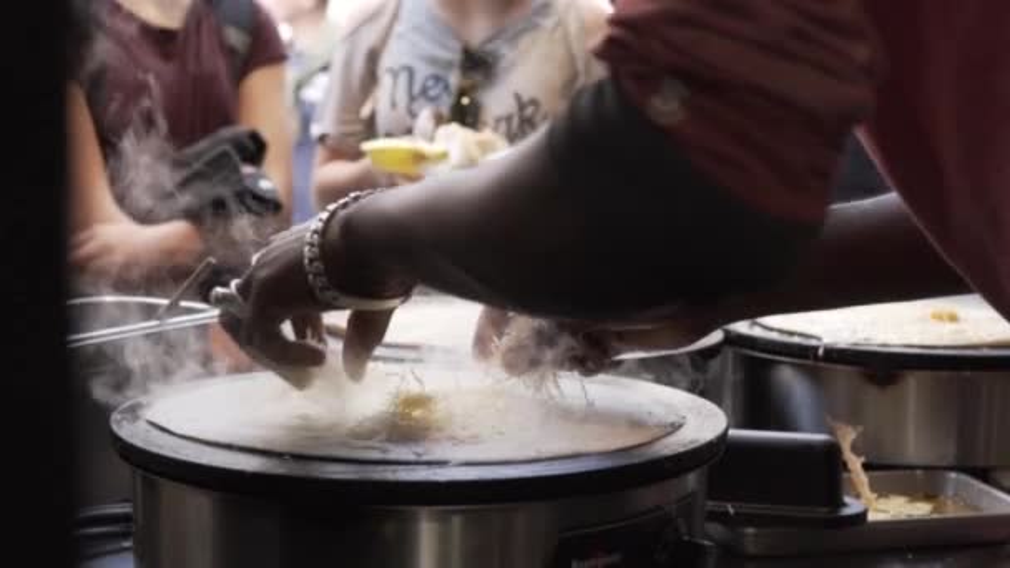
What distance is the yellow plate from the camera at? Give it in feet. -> 7.8
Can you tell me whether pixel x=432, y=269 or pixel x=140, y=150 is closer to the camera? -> pixel x=432, y=269
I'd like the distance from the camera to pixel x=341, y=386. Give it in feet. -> 4.9
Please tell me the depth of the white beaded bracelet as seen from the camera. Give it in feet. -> 4.2
